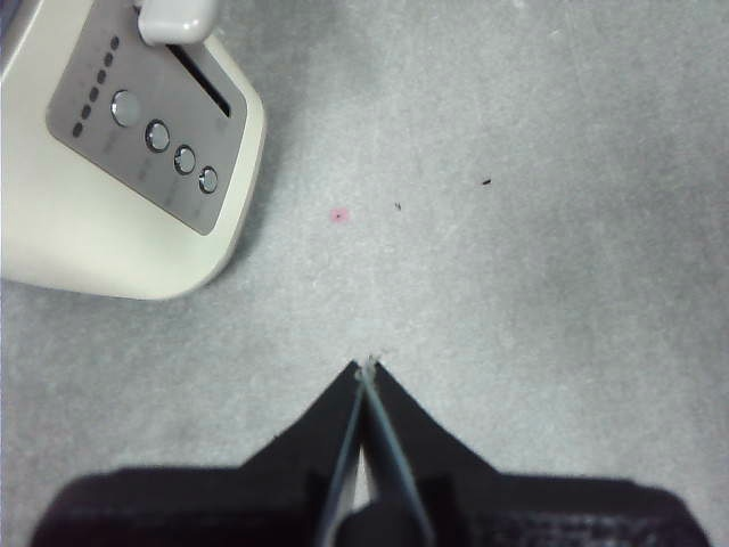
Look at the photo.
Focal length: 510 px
- How much reach is still needed along the approach axis to get level with the lever at [177, 17]?
a: 10.7 cm b: 20.3 cm
- a
- Side offset from my fingertips to the lever at [177, 17]?
a: left 7.6 cm b: right 7.6 cm
- a
- In the robot's wrist image, does the tool tip move up or down to aim at the lever at [177, 17]?
a: up b: down
- a
